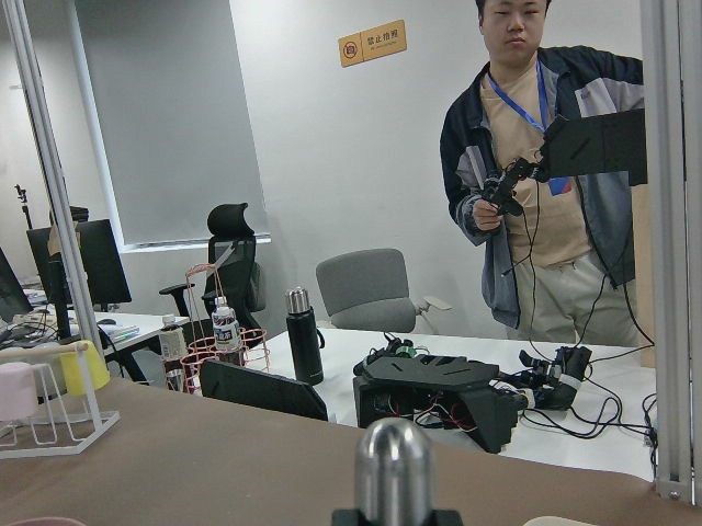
### What's the 3D distance the spot at (x=286, y=429) to the spot at (x=400, y=328)?
1.50 meters

### Depth estimate for the spot at (x=341, y=46), please.
2.67 meters.

### Depth check: is the spot at (x=406, y=129) in front of the spot at (x=563, y=415) from the camera's point of view? Write 1 for yes and 0 for no.
0

